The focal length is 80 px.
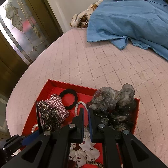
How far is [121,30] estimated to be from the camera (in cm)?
26.5

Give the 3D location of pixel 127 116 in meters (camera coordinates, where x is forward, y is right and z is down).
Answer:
(0.108, 0.071, 0.052)

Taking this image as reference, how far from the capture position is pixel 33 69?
35.5 cm

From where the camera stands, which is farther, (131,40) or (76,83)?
(131,40)

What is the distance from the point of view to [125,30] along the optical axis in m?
0.257

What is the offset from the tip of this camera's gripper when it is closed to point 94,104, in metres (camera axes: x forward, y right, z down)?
(0.001, 0.014, -0.011)

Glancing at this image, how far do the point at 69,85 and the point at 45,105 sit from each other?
0.073 m

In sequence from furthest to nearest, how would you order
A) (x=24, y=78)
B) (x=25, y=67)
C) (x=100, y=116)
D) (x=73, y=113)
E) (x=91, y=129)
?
(x=25, y=67) → (x=24, y=78) → (x=73, y=113) → (x=100, y=116) → (x=91, y=129)

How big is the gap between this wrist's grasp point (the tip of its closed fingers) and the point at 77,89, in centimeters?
7.0

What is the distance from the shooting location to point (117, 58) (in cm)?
24.2

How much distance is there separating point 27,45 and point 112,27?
765mm

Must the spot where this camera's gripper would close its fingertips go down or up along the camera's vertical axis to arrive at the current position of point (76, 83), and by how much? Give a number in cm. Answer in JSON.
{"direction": "up", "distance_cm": 4.7}

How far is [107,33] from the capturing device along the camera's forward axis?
0.312 m

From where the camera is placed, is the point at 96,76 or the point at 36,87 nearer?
the point at 96,76

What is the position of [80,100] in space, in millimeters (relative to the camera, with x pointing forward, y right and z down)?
(186, -8, 38)

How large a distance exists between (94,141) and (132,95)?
8.8cm

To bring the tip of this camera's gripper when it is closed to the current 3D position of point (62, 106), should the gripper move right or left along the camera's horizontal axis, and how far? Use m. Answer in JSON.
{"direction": "left", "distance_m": 0.046}

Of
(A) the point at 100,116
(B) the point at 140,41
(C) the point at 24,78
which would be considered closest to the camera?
(A) the point at 100,116

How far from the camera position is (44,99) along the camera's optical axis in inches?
8.15

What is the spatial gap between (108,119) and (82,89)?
8.9cm

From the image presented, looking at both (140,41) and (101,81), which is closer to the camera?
(101,81)

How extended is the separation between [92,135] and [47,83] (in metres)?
0.191

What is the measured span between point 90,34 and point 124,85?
30.5cm

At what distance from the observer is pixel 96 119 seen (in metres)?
0.089

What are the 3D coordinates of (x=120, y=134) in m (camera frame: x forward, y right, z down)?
(0.062, 0.037, 0.051)

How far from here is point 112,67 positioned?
0.742 feet

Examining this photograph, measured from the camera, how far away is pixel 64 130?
6.7 centimetres
